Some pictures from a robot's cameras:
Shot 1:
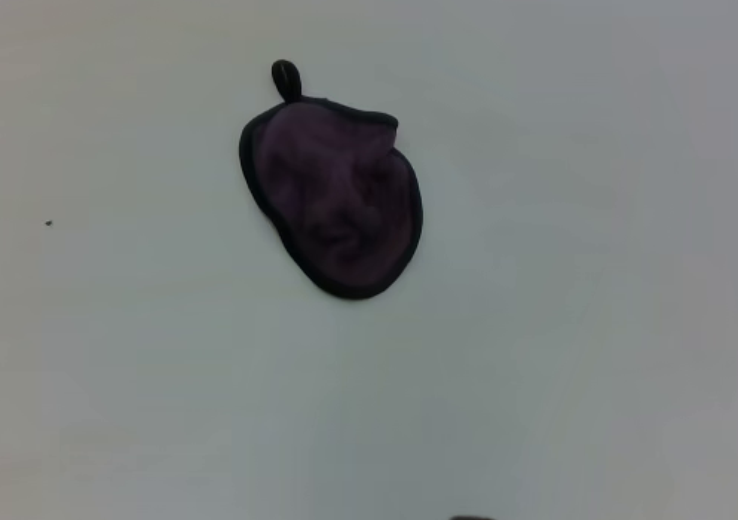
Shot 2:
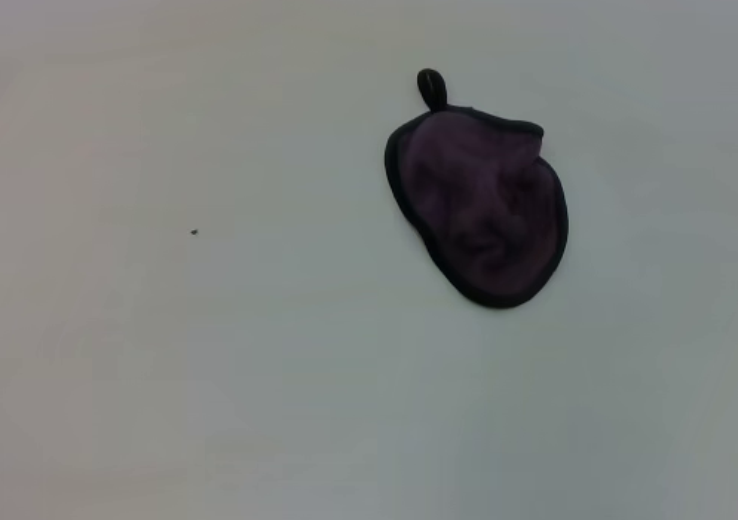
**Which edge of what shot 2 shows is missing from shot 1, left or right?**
left

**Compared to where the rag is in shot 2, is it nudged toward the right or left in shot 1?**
left

